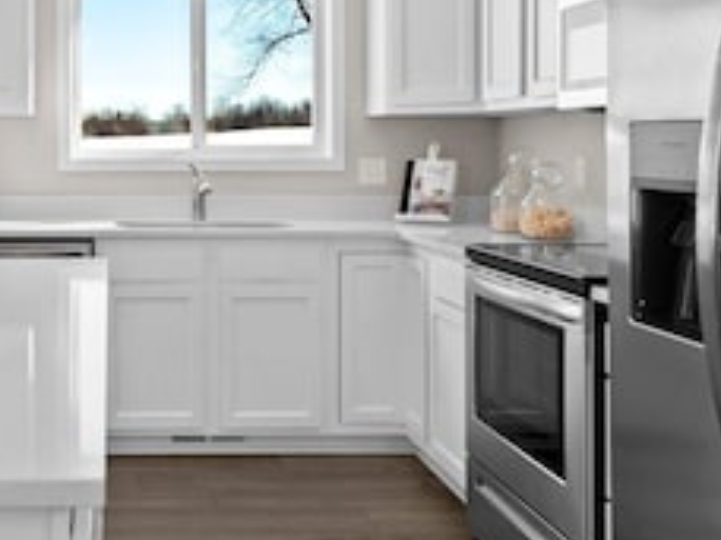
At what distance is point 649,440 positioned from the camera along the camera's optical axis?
74.0 inches

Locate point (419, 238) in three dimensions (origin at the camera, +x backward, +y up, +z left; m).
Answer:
(-4.03, 0.13, -0.19)

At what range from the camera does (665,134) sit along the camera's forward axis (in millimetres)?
1795

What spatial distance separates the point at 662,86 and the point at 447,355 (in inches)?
83.9

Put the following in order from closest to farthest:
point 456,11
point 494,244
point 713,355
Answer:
point 713,355
point 494,244
point 456,11

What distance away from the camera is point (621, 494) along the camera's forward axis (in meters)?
2.00

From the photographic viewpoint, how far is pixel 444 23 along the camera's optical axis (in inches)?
166

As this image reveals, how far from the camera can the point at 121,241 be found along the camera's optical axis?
13.0 feet

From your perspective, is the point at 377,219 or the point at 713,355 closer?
the point at 713,355

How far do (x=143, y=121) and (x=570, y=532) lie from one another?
2.59 metres

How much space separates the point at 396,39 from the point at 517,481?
1.96 metres

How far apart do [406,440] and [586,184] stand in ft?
4.00

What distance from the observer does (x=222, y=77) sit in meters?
4.64

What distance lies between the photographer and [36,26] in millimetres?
4264

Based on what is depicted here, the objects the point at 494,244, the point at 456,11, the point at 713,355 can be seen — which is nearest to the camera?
the point at 713,355

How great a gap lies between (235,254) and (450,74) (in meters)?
1.11

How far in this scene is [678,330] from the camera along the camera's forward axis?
1808 mm

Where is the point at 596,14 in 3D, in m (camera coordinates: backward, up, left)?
(-3.27, 0.77, -0.68)

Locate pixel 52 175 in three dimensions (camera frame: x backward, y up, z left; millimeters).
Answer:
(-4414, 407, 1347)

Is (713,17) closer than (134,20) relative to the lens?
Yes

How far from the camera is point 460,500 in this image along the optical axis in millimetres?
3859

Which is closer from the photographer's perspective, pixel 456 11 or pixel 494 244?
pixel 494 244

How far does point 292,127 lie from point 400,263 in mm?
885
